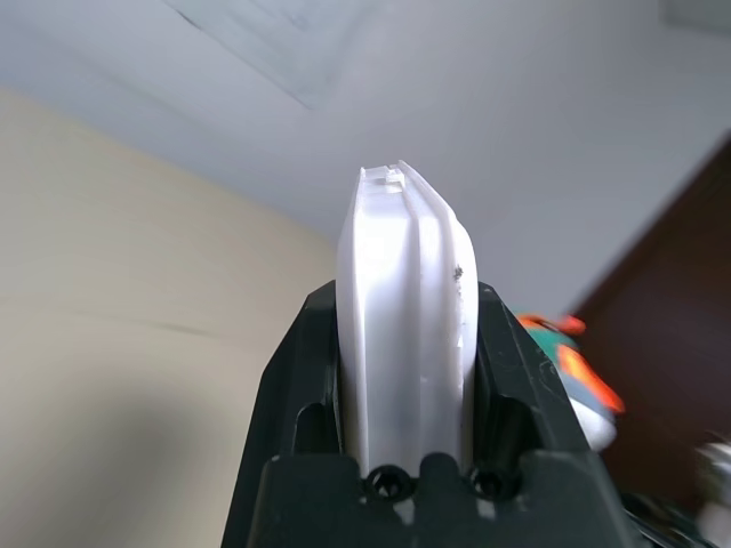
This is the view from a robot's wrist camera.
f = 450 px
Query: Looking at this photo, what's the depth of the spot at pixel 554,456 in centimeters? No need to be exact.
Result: 6 cm
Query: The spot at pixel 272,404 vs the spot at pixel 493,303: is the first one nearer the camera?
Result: yes
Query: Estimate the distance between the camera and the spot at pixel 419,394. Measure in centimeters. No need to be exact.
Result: 9 cm
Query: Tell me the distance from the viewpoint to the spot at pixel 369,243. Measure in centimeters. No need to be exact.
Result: 9 cm
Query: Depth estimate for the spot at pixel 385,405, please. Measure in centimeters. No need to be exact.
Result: 9 cm
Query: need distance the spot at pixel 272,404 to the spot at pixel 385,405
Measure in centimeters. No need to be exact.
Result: 2 cm
